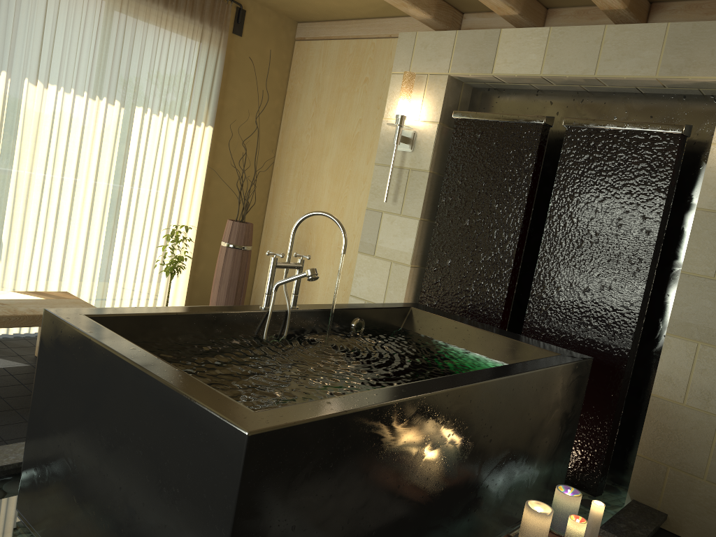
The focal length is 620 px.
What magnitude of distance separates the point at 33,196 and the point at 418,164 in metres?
2.46

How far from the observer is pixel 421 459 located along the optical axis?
1.94 metres

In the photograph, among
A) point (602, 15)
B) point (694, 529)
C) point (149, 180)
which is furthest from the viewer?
point (149, 180)

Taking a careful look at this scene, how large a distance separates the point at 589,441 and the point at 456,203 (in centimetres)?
155

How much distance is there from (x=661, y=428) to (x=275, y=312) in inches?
76.9

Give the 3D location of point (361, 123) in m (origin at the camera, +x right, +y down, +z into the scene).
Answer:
(0.03, -1.04, 4.77)

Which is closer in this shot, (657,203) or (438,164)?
(657,203)

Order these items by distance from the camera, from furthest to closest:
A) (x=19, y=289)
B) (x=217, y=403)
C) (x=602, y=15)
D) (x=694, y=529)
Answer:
(x=19, y=289)
(x=602, y=15)
(x=694, y=529)
(x=217, y=403)

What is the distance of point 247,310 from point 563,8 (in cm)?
270

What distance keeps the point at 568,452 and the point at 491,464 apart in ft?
2.77

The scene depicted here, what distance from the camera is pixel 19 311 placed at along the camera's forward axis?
319 cm

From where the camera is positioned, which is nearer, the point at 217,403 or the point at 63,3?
the point at 217,403

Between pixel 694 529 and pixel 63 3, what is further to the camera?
pixel 63 3

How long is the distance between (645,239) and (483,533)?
166 cm

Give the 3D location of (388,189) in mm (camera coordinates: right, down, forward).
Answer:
(197, -449, 4025)

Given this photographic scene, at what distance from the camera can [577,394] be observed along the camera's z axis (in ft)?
9.59

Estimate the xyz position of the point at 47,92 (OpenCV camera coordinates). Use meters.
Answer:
(-1.94, -1.04, 3.88)

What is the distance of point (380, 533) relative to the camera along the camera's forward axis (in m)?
1.85

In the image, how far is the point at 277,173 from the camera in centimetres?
536

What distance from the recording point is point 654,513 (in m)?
2.96

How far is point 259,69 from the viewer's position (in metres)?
5.07

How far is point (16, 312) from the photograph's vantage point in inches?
124

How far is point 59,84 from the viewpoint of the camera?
12.8 ft
